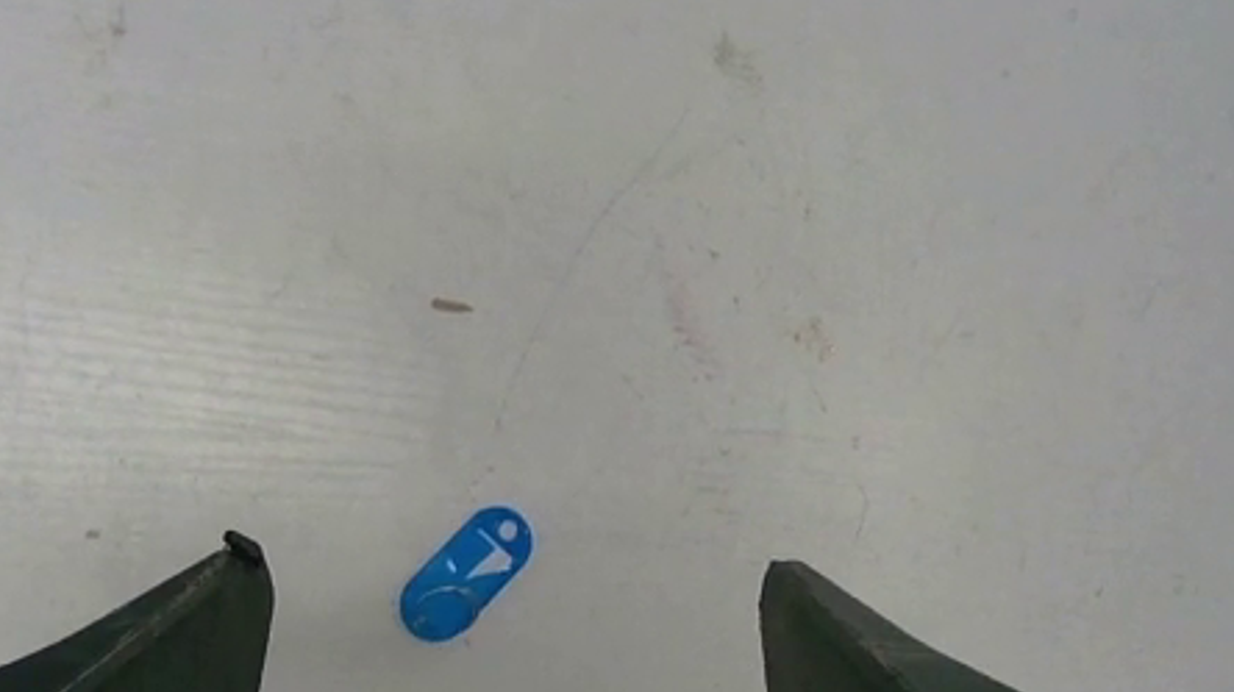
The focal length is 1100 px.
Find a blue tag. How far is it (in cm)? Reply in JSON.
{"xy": [484, 554], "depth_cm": 33.8}
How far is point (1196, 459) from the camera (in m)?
0.412
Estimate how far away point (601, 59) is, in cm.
35.3
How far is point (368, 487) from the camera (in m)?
0.330
